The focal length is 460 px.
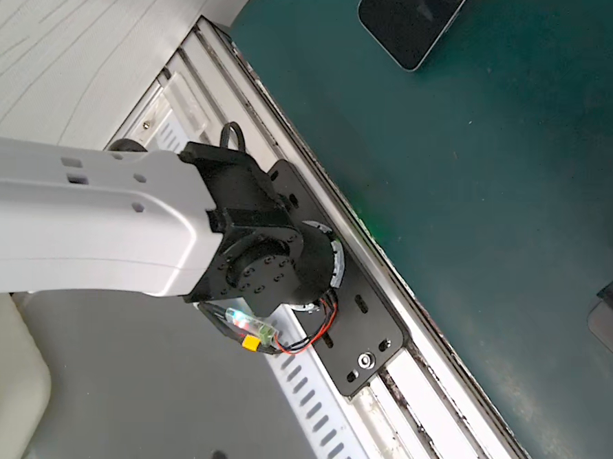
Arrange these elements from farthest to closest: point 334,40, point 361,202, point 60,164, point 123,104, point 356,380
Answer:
point 123,104 → point 334,40 → point 361,202 → point 356,380 → point 60,164

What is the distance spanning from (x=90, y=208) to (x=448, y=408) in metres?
0.25

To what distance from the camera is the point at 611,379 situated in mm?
258

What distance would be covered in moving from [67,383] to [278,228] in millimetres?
415

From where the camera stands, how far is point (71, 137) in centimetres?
59.0

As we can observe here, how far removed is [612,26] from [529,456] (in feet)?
0.90

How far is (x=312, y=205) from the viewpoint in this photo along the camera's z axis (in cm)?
40.3

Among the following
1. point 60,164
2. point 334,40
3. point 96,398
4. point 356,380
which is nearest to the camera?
point 60,164

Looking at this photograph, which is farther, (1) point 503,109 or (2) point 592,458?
(1) point 503,109

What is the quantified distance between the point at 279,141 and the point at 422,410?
25.9 cm

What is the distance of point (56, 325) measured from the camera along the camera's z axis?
1.984 feet

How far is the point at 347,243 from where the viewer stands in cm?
38.2

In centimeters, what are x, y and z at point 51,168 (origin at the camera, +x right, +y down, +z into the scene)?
(-11.7, -2.7, 23.2)

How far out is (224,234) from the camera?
0.877 ft

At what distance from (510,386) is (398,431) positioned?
88 millimetres

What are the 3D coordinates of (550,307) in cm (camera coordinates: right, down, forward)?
(16.1, 4.8, 28.5)

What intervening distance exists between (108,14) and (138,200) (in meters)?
0.34

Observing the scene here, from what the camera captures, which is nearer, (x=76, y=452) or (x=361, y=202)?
(x=361, y=202)

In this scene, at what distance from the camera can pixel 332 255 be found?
369mm

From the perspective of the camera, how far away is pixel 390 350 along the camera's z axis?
13.28 inches

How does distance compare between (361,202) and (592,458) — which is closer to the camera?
(592,458)

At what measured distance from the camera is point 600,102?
28.7cm

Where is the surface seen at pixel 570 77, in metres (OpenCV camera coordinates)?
(0.184, -0.100, 0.301)
